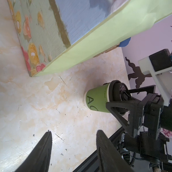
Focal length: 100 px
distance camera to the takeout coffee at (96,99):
28.3 cm
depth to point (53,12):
11.1 cm
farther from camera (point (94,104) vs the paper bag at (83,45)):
point (94,104)
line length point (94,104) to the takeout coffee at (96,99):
1.8 cm
